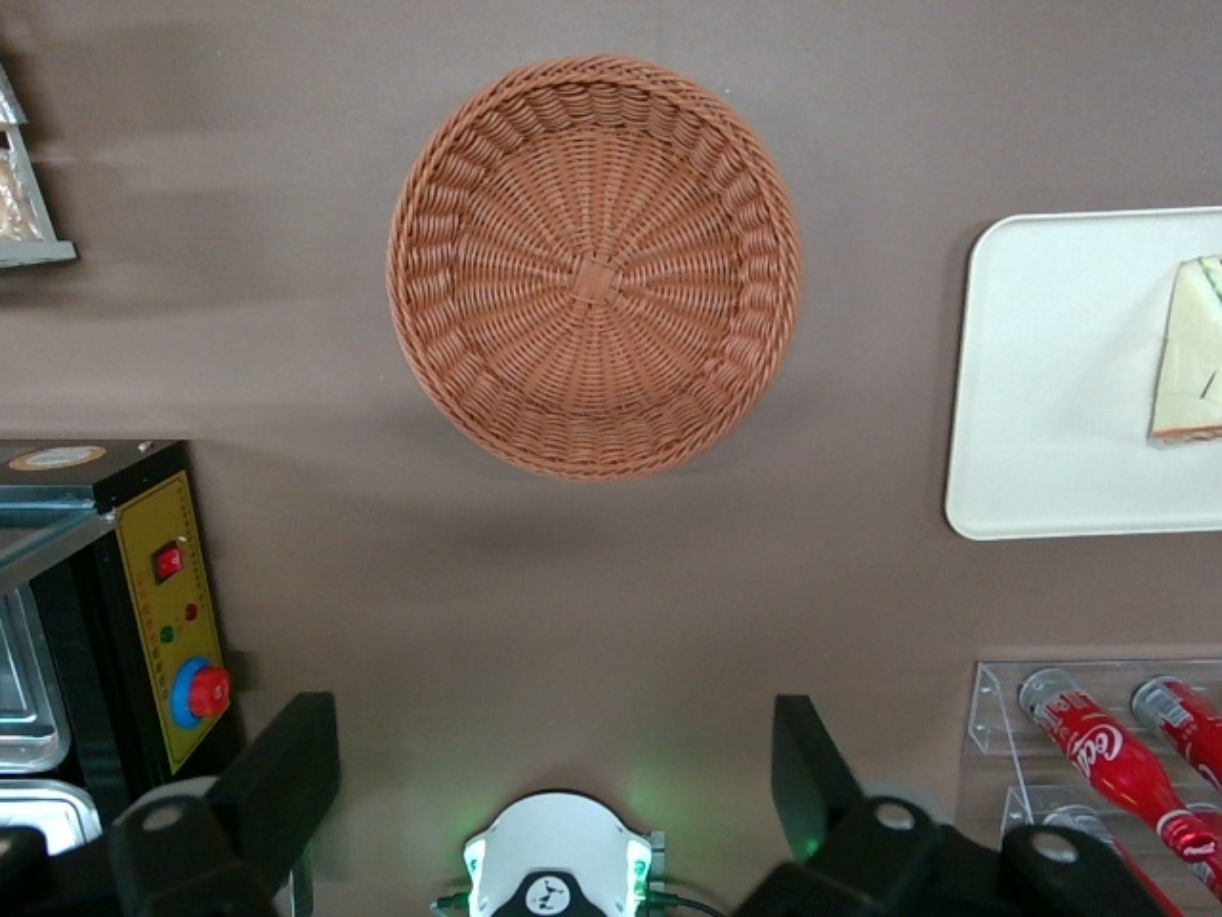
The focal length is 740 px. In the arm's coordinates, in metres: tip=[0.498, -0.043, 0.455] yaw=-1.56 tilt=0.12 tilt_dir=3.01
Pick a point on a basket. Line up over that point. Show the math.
Basket: pixel (592, 262)
Where the gripper would land: (606, 376)
Offset right in the picture ≈ -0.009 m
Offset up in the picture ≈ 0.087 m
Picture right, in the arm's axes = (cos(yaw), sin(yaw)) = (cos(-1.56), sin(-1.56)) = (0.011, -1.000)
Picture up, in the arm's axes = (-sin(yaw), cos(yaw)) = (1.000, 0.011)
Move = offset right × picture right + offset up × picture up = -0.009 × (0.011, -1.000) + 0.087 × (1.000, 0.011) = (0.087, 0.010) m
New position = tip + move = (0.498, -0.043) + (0.087, 0.010) = (0.585, -0.033) m
Distance to move = √(0.087² + 0.010²) = 0.088 m
Lined up before moving (within 0.02 m)? 0.088 ≥ 0.02, so no
